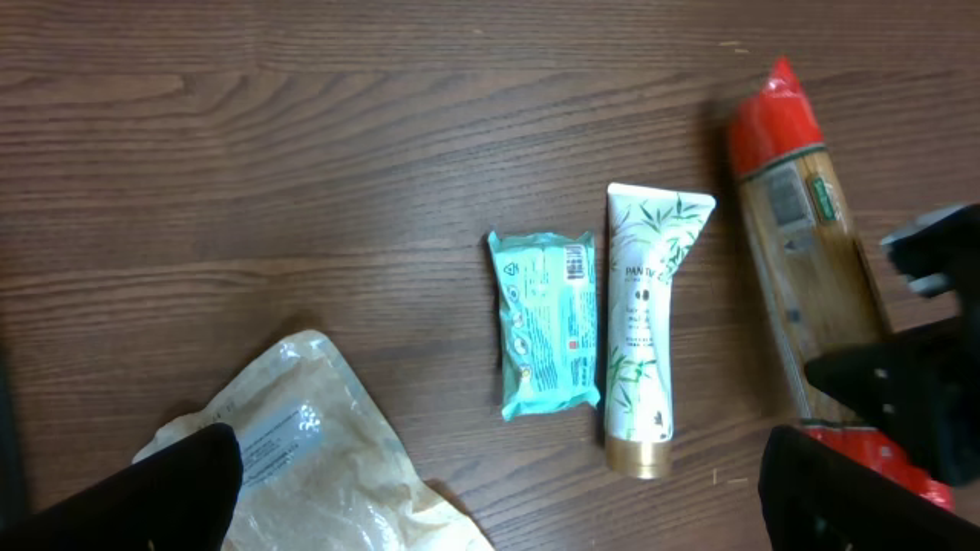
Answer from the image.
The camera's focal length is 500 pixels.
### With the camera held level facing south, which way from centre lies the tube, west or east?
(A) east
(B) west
(B) west

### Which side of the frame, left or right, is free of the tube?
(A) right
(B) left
(B) left

